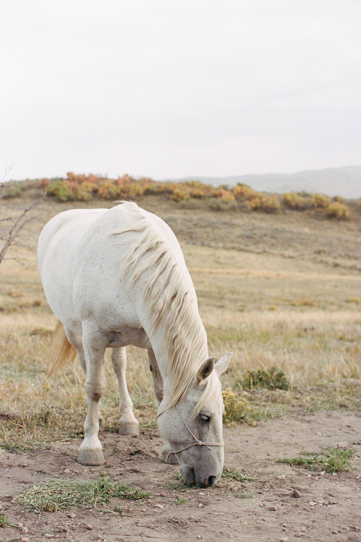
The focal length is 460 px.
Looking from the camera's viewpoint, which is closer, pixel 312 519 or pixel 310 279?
pixel 312 519

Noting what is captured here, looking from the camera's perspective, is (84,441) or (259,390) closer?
(84,441)

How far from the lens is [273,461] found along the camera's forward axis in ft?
14.2

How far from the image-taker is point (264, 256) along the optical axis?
122ft

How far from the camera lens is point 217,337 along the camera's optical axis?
396 inches

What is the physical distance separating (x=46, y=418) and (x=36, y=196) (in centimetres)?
4199

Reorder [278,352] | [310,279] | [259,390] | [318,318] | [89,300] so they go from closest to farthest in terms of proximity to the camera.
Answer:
[89,300]
[259,390]
[278,352]
[318,318]
[310,279]

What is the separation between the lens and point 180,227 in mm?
42344

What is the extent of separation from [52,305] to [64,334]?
44cm

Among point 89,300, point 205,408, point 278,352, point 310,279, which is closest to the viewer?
point 205,408

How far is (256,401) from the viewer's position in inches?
241

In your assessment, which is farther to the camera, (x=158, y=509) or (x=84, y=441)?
(x=84, y=441)

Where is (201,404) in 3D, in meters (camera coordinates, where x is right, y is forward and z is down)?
(0.14, 3.12, 0.91)

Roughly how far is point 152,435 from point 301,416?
6.50 ft

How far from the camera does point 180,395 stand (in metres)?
3.21

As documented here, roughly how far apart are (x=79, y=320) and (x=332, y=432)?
3105mm

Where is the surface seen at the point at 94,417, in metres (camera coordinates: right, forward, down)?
(-0.80, 4.27, 1.37)

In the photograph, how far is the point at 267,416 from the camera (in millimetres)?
5625

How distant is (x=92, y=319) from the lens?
3.90m

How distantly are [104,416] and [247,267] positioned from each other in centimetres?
2866

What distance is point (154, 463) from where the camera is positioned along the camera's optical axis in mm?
4203

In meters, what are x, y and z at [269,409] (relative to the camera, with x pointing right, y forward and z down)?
(1.14, 5.84, 1.77)

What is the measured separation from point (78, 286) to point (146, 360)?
431 cm
